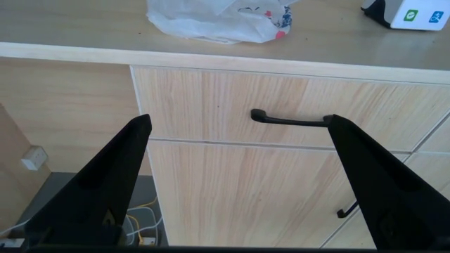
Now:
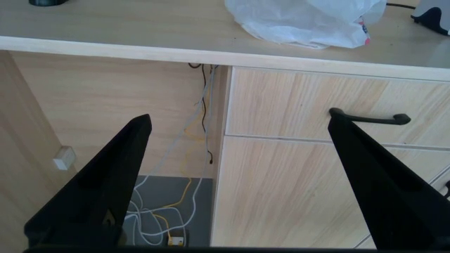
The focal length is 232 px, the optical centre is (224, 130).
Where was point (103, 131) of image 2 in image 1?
[71, 129]
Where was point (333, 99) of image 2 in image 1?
[252, 99]
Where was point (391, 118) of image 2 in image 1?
[321, 120]
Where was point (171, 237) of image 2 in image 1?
[142, 238]
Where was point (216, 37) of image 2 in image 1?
[119, 32]
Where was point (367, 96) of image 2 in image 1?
[288, 96]
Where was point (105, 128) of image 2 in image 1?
[73, 127]
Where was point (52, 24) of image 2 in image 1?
out of view
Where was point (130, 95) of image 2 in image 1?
[94, 93]
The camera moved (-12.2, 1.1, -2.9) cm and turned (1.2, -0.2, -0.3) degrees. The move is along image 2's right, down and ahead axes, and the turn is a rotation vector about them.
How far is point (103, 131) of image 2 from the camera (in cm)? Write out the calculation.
Match in image 1: (71, 129)
Lens distortion: small
With the camera's turn undone = (71, 129) rotated by (-1.2, 0.2, 0.3) degrees = (72, 133)
Parallax in x = 72 − 103 = -31 px
Pixels from centre = 72 − 224 = -152 px
Depth = (focal length × move right − pixels from centre × move ahead) / parallax = (232 × (-12.2) − (-152) × (-2.9)) / (-31) = (-2830.4 − 440.8) / (-31) = -3271.2 / (-31) = 105.5 cm
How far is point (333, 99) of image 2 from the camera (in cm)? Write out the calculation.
Match in image 1: (252, 99)
Lens distortion: small
With the camera's turn undone = (252, 99) rotated by (-1.2, 0.2, 0.3) degrees = (253, 104)
Parallax in x = 253 − 333 = -80 px
Pixels from centre = 253 − 224 = 29 px
Depth = (focal length × move right − pixels from centre × move ahead) / parallax = (232 × (-12.2) − 29 × (-2.9)) / (-80) = (-2830.4 − (-84.1)) / (-80) = -2746.3 / (-80) = 34.3 cm
